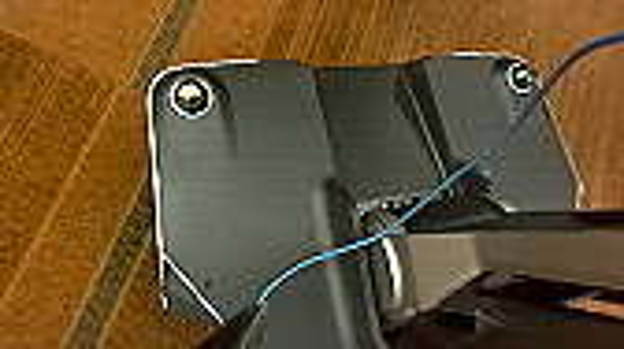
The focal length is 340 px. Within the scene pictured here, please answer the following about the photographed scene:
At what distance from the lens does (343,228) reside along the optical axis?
41.7 cm

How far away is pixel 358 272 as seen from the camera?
0.395 m

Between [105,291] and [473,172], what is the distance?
0.687 m

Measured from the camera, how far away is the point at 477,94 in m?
0.563

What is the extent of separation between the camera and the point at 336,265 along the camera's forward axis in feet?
1.299

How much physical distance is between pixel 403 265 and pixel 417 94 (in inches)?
12.35

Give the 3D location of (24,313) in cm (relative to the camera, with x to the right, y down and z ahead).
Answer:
(-51.0, 24.7, 59.6)

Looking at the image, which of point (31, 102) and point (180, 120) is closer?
point (180, 120)

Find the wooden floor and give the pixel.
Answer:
(76, 139)

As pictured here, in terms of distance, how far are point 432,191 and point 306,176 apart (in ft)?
0.659

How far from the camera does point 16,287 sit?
598mm

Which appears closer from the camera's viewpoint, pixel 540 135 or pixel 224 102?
pixel 224 102

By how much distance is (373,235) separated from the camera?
1.219 feet

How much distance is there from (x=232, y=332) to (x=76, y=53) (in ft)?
2.579

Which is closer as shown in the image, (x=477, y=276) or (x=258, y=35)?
(x=477, y=276)

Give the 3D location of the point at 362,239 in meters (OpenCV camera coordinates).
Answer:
(0.061, 0.079, 0.410)

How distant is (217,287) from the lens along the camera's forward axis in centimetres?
38.2

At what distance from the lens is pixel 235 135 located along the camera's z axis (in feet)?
1.438
